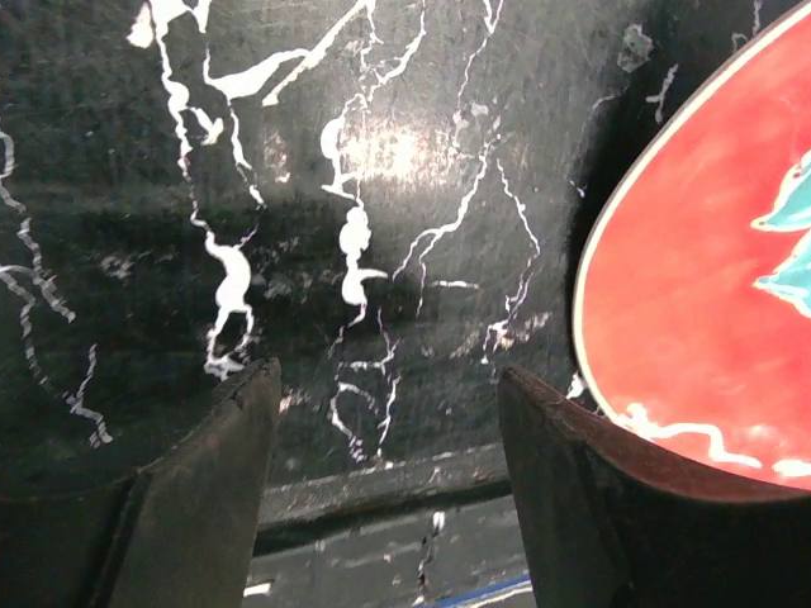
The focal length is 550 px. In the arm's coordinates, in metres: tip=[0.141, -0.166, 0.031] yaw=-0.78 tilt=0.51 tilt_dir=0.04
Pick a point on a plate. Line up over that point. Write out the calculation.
Plate: pixel (779, 279)
Spot straight below the gripper: (362, 337)
Offset right in the picture ≈ 0.137 m
Offset up in the picture ≈ 0.009 m
Picture right, in the arm's axes = (cos(yaw), sin(yaw)) = (cos(-0.78), sin(-0.78)) = (0.711, -0.703)
Picture up, in the arm's axes = (-sin(yaw), cos(yaw)) = (0.703, 0.711)
Move = offset right * picture right + offset up * picture up = 0.137 * (0.711, -0.703) + 0.009 * (0.703, 0.711) = (0.104, -0.090) m
New position = tip + move = (0.141, -0.166) + (0.104, -0.090) = (0.245, -0.256) m
Length of the move = sqrt(0.104^2 + (-0.090)^2) = 0.138 m
Already lined up (within 0.02 m)? 0.138 >= 0.02, so no
